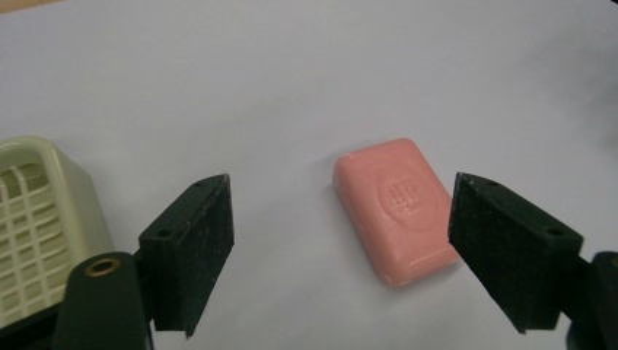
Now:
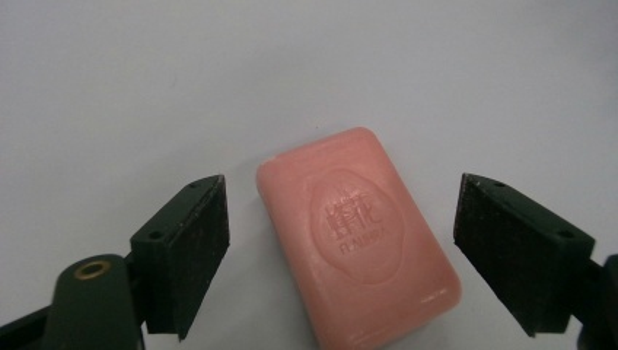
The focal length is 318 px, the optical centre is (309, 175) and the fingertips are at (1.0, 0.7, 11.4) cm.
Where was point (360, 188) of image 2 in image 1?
[408, 175]
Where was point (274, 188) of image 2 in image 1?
[352, 172]
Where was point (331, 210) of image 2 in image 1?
[391, 186]
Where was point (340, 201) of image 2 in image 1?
[396, 182]
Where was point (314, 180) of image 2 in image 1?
[378, 168]
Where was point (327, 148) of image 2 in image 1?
[384, 148]
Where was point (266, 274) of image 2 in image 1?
[337, 234]
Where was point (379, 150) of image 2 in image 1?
[418, 152]
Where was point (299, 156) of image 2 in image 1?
[366, 153]
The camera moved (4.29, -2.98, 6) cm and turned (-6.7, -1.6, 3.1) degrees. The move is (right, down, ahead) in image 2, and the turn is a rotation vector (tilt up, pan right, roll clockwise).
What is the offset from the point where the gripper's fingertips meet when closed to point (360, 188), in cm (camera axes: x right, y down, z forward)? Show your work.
Match in image 1: (408, 175)
Lens distortion: small
Without the rotation = (408, 175) rotated by (6.7, 1.6, -3.1) degrees = (417, 132)
Parallax in x = 417 − 360 = 57 px
Pixels from centre = 417 − 309 = 108 px
Depth = (focal length × move right − pixels from centre × move ahead) ÷ parallax = (318 × 4.29 − 108 × 6) ÷ 57 = (1364.22 − 648) ÷ 57 = 716.22 ÷ 57 = 12.6 cm
Right of the camera = (x − centre x) × depth ÷ focal length = (360 − 309) × 12.6 ÷ 318 = 2.0 cm
Down from the camera = (y − centre y) × depth ÷ focal length = (188 − 175) × 12.6 ÷ 318 = 0.5 cm
From the fingertips = (right, down, depth) − fingertips = (2.0, 0.5, 12.6) − (1.0, 0.7, 11.4) = (1.0, -0.2, 1.2) cm
Between the fingers? maybe
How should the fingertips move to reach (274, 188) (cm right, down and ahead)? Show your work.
Match in image 1: (352, 172)
Lens distortion: small
Without the rotation = (352, 172) rotated by (6.7, 1.6, -3.1) degrees = (360, 132)
Parallax in x = 360 − 274 = 86 px
Pixels from centre = 360 − 309 = 51 px
Depth = (focal length × move right − pixels from centre × move ahead) ÷ parallax = (318 × 4.29 − 51 × 6) ÷ 86 = (1364.22 − 306) ÷ 86 = 1058.22 ÷ 86 = 12.3 cm
Right of the camera = (x − centre x) × depth ÷ focal length = (274 − 309) × 12.3 ÷ 318 = -1.4 cm
Down from the camera = (y − centre y) × depth ÷ focal length = (188 − 175) × 12.3 ÷ 318 = 0.5 cm
From the fingertips = (right, down, depth) − fingertips = (-1.4, 0.5, 12.3) − (1.0, 0.7, 11.4) = (-2.4, -0.2, 0.9) cm
Between the fingers? maybe
